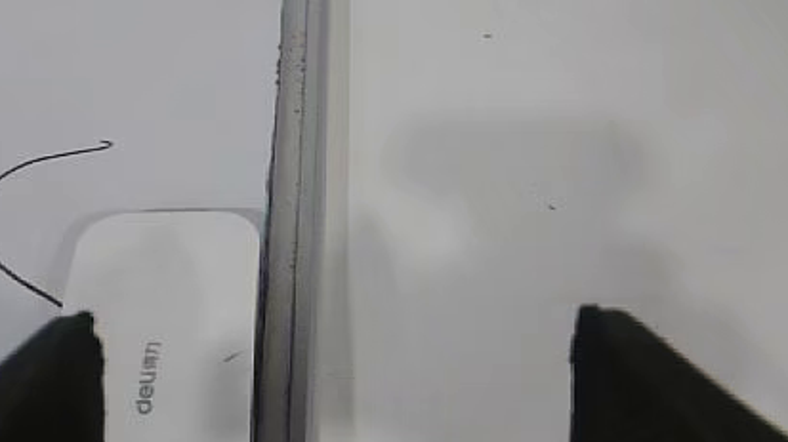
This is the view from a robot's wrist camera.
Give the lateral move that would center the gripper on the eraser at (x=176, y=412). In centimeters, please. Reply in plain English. The left/right displacement of the eraser at (x=176, y=412) relative to the tool tip is 4.3 cm to the left.
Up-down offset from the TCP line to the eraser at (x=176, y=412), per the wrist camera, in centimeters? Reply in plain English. In the gripper's frame, the eraser at (x=176, y=412) sits relative to its pointing line, up or down, at 10.1 cm down.
